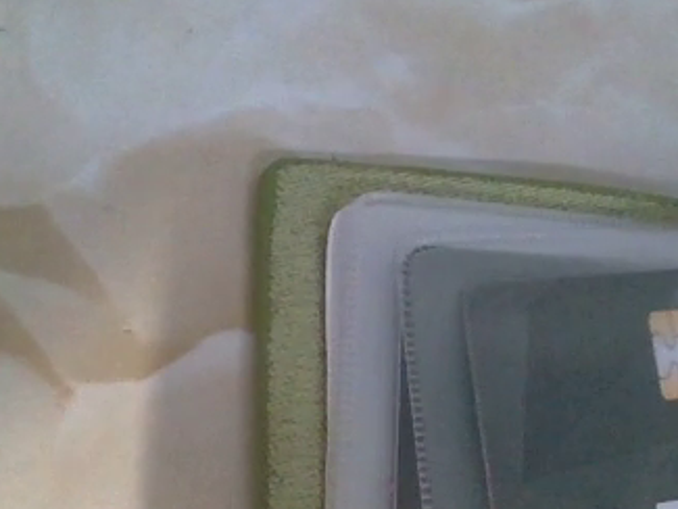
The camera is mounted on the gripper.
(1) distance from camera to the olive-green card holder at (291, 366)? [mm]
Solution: 96mm.
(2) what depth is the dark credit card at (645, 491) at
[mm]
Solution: 98mm.
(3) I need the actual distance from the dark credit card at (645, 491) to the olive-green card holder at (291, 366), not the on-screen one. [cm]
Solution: 4.6cm.
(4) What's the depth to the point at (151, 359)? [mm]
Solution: 90mm.
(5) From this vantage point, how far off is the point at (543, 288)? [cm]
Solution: 10.3cm.
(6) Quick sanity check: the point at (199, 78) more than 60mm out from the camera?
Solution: Yes.
